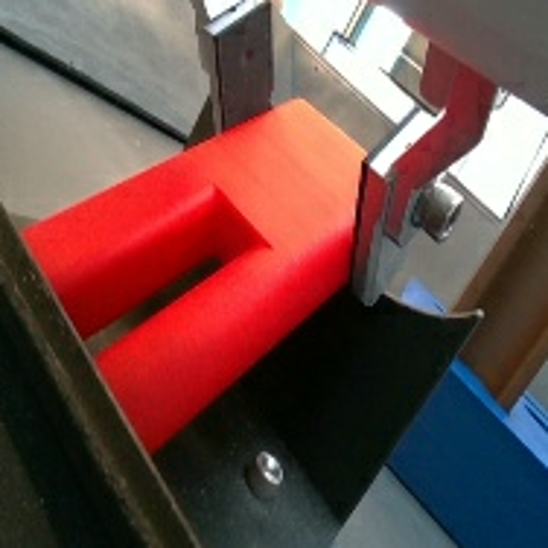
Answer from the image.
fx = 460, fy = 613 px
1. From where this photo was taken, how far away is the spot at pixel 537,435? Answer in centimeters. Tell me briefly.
Depth: 25.4 centimetres.
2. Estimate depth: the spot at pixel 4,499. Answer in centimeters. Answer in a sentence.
That's 8.8 centimetres.
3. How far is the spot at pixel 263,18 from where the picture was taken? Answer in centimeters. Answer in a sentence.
I'd say 13.6 centimetres.
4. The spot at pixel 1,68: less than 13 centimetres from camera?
No.
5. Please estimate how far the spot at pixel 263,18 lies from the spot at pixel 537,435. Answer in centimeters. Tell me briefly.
Straight line: 23.2 centimetres.
